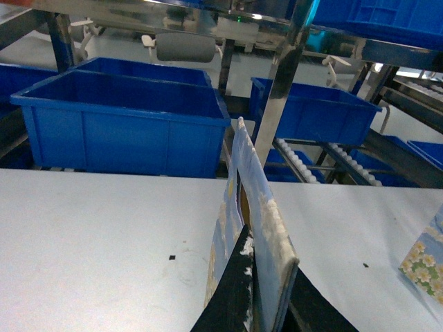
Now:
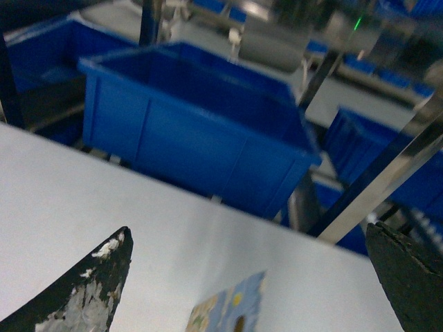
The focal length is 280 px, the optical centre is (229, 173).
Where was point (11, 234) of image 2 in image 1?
[4, 240]
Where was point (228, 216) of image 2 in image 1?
[173, 183]
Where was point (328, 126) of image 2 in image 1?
[249, 96]
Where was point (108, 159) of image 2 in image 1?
[62, 170]
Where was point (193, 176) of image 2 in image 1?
[139, 164]
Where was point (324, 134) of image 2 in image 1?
[248, 104]
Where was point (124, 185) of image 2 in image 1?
[83, 184]
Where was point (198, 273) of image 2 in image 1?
[159, 226]
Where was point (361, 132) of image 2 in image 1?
hidden
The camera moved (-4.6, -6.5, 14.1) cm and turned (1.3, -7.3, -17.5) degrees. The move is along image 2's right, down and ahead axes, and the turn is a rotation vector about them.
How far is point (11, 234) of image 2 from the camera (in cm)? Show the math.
Match in image 1: (4, 240)
Lens distortion: small
With the camera's turn undone = (4, 240) rotated by (-1.3, 7.3, 17.5) degrees = (47, 181)
Parallax in y = 181 - 234 = -53 px
Pixels from centre = 181 - 173 = 8 px
Depth = (focal length * move down - pixels from centre * move ahead) / parallax = (280 * (-6.5) - 8 * 14.1) / (-53) = (-1820 - 112.8) / (-53) = -1932.8 / (-53) = 36.5 cm
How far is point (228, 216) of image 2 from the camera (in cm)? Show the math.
Match in image 1: (173, 183)
Lens distortion: small
With the camera's turn undone = (173, 183) rotated by (-1.3, 7.3, 17.5) degrees = (207, 177)
Parallax in y = 177 - 216 = -39 px
Pixels from centre = 177 - 173 = 4 px
Depth = (focal length * move down - pixels from centre * move ahead) / parallax = (280 * (-6.5) - 4 * 14.1) / (-39) = (-1820 - 56.4) / (-39) = -1876.4 / (-39) = 48.1 cm
